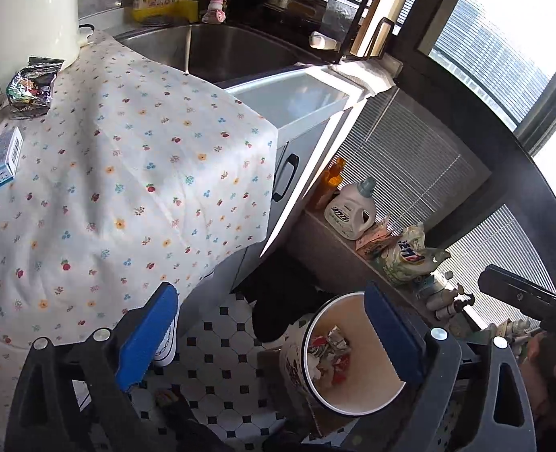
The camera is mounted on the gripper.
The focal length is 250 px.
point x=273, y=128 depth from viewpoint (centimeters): 24.8
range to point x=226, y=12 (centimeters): 43.5
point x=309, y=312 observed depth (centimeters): 109.7
